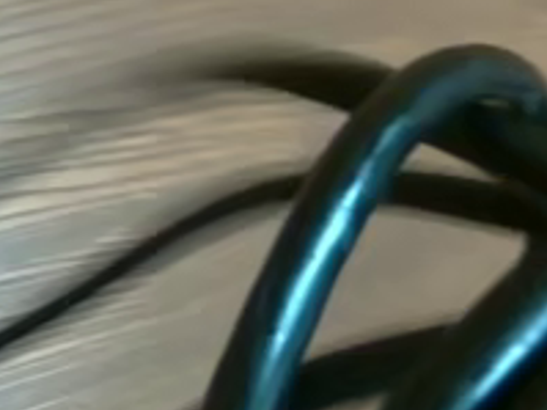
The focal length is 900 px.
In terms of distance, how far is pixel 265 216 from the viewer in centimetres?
48.1

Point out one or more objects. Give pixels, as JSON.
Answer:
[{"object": "cables", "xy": [518, 370]}]

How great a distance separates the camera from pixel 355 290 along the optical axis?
0.506 metres

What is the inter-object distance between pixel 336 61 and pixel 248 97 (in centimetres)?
6.2

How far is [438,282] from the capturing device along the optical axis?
54.5cm

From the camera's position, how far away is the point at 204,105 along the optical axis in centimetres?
47.3

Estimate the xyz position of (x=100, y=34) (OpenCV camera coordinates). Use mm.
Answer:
(-88, -85, 444)

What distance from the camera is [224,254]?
18.11 inches

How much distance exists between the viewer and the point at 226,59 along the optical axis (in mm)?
488

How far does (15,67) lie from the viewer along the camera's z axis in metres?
0.412

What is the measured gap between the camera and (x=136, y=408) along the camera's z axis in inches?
16.20

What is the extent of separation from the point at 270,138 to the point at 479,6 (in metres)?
0.212

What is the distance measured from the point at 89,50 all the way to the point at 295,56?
5.08 inches

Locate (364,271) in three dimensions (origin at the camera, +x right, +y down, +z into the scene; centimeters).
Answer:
(4.9, 3.7, 51.4)
